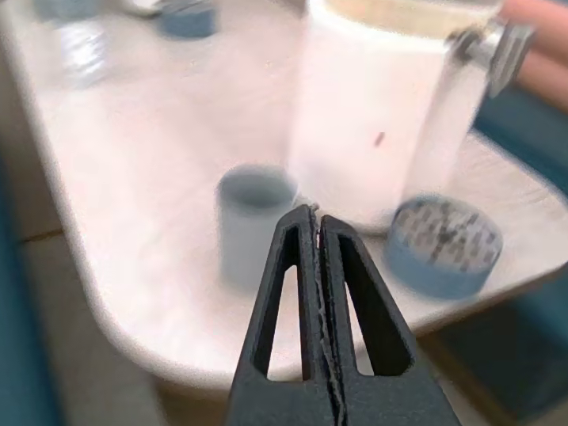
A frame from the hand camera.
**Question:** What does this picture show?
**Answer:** A black gripper reaches over a pale tabletop holding a grey cup-like container, a large white cylindrical container and a round blue-grey object with a speckled top.

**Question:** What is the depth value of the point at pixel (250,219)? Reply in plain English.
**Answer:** Estimated at 18.3 inches.

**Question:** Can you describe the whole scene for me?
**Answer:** A pale table with a rounded corner fills most of the slightly blurry view, with dark gripper fingers coming in from the bottom. Near the gripper are a grey cup-like container, a big white container with a metal fitting on its side, and a low round blue-grey object with a spotted top. Farther back, near the top left, are a clear item and another blue-grey object.

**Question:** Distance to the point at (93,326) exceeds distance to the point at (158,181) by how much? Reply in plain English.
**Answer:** It's 27.4 inches farther away.

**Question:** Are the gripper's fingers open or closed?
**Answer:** Closed, or very nearly so

